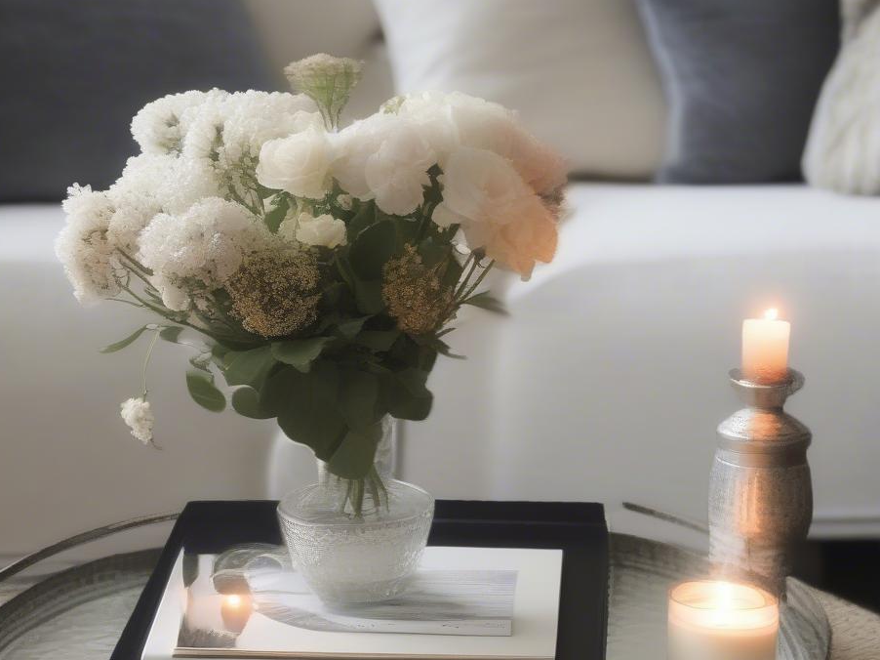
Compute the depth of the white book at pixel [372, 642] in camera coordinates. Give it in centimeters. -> About 126.9 centimeters from the camera.
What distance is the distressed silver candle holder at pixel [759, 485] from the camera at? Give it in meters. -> Depth: 1.389 meters.
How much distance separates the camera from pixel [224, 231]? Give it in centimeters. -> About 121.3 centimeters from the camera.
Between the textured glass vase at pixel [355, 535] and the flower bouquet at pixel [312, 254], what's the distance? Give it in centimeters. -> That's roughly 19.5 centimeters.
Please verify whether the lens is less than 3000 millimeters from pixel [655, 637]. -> yes
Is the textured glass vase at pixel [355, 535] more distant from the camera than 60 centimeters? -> yes
